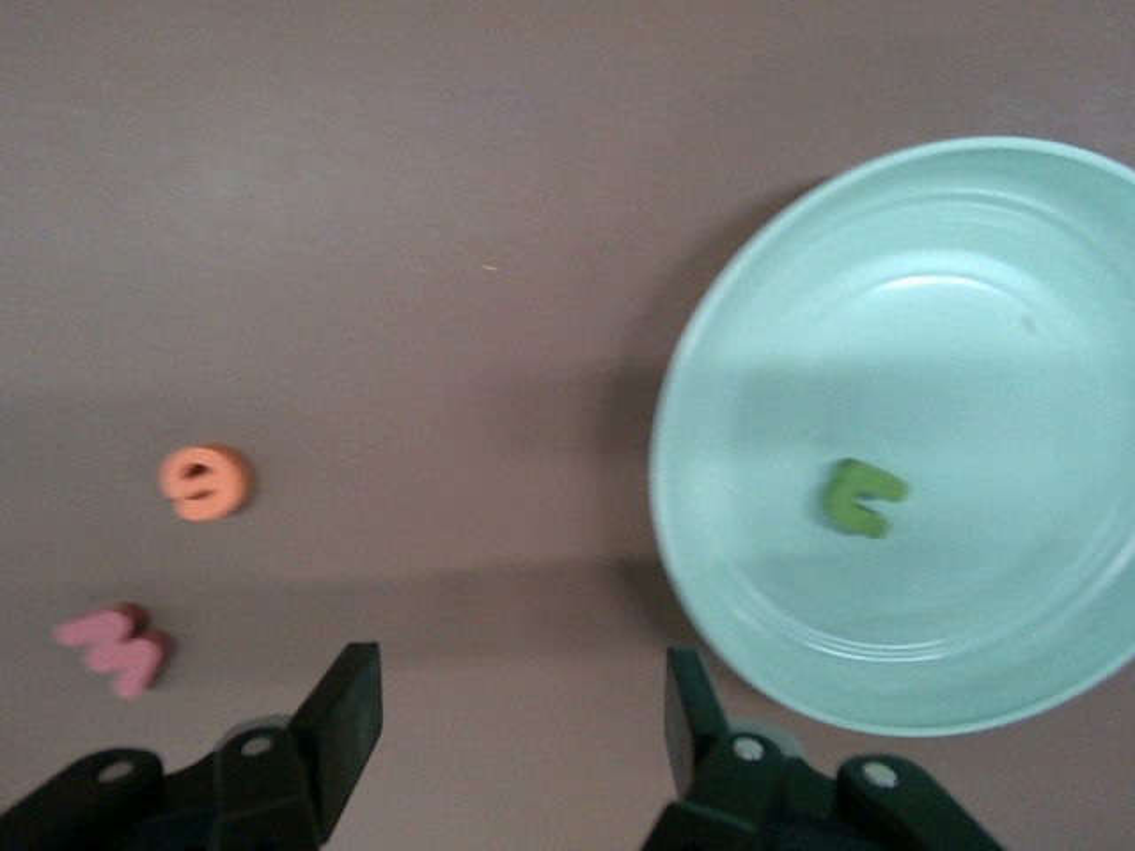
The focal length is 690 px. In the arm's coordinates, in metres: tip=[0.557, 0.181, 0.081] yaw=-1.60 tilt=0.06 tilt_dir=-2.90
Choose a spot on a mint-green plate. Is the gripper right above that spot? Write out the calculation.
Mint-green plate: pixel (924, 323)
Spot straight below the gripper: (535, 551)
Error right in the picture ≈ 0.135 m
Error up in the picture ≈ 0.080 m
Picture right, in the arm's axes = (cos(yaw), sin(yaw)) = (cos(-1.60), sin(-1.60)) = (-0.029, -1.000)
Picture up, in the arm's axes = (-sin(yaw), cos(yaw)) = (1.000, -0.029)
Move = error right · picture right + error up · picture up = 0.135 · (-0.029, -1.000) + 0.080 · (1.000, -0.029) = (0.076, -0.137) m
Target = tip + move = (0.557, 0.181) + (0.076, -0.137) = (0.633, 0.044) m
Length of the move = √(0.076² + (-0.137)²) = 0.157 m
Lined up (within 0.02 m)? 0.157 ≥ 0.02, so no
